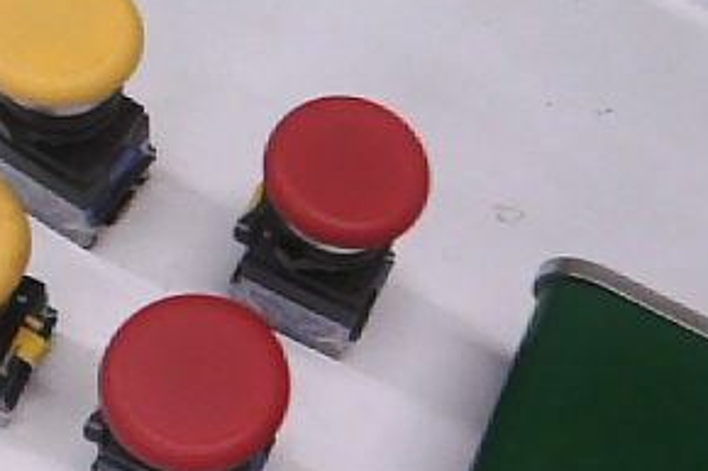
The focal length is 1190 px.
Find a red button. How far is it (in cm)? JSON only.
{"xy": [191, 379], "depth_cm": 23.9}
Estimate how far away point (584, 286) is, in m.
0.275
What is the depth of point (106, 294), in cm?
32.0
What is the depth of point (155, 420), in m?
0.234
